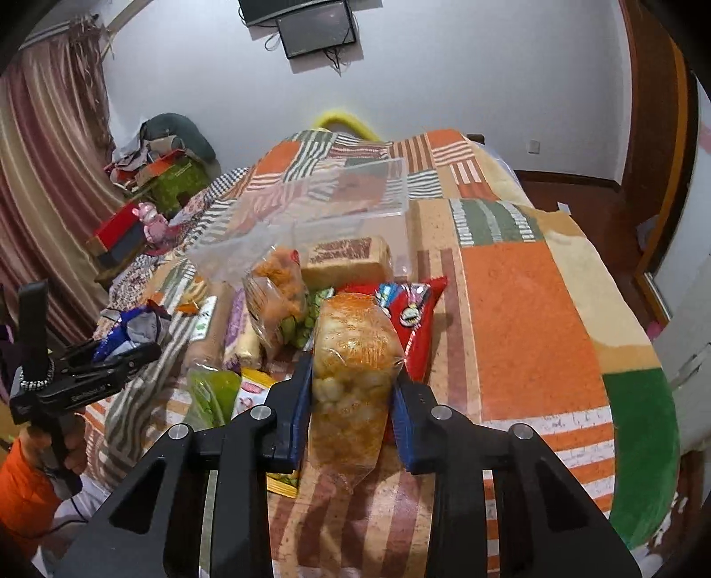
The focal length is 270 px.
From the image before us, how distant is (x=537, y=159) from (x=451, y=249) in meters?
1.79

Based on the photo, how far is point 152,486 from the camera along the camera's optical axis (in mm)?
44

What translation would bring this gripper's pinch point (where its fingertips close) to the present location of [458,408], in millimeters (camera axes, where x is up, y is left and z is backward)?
(-32, -66, -18)

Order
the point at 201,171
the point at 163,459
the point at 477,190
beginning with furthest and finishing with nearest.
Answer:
the point at 201,171
the point at 477,190
the point at 163,459

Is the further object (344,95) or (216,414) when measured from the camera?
(344,95)

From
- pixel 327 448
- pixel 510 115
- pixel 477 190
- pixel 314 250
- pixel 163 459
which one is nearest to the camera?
pixel 163 459

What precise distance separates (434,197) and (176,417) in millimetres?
504

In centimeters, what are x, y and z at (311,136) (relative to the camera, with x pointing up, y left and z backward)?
(55.2, 12.5, -83.1)

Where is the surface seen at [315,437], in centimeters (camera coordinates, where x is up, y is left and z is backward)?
(-6.0, 1.4, -10.6)

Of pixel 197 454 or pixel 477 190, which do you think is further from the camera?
pixel 477 190

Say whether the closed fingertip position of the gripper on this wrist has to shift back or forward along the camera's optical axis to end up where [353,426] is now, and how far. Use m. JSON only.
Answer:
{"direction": "back", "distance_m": 0.027}

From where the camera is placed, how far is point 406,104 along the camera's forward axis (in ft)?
4.17

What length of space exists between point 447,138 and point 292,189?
0.51 m

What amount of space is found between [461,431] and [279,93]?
5.844 ft

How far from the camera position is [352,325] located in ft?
0.35

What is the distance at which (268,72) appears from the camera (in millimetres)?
1163

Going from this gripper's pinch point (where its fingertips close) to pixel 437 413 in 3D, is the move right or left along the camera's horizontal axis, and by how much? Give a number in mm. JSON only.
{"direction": "right", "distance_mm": 26}

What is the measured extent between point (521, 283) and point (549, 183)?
73.20 inches

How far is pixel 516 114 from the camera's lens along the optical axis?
1.16 meters

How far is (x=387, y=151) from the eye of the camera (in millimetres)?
691

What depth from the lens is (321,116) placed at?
4.522 ft

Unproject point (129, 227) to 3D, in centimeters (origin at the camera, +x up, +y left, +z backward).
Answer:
(30.7, 98.6, -92.5)

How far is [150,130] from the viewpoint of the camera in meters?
1.25

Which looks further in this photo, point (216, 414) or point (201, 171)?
point (201, 171)

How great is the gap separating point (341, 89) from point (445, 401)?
1653mm

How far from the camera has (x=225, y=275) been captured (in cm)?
29.9

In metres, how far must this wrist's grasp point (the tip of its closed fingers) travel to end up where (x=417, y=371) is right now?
0.05
